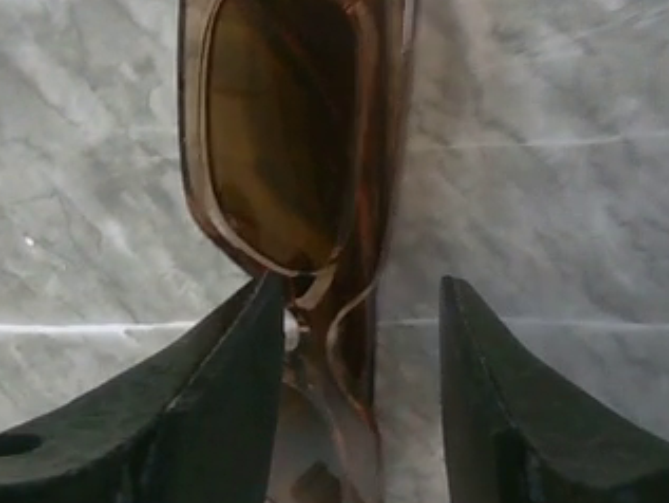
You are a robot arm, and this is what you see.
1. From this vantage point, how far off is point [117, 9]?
approx. 165 mm
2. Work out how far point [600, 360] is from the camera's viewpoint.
approx. 173 mm
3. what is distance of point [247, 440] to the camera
approx. 117 mm
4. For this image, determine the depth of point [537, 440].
approx. 77 mm
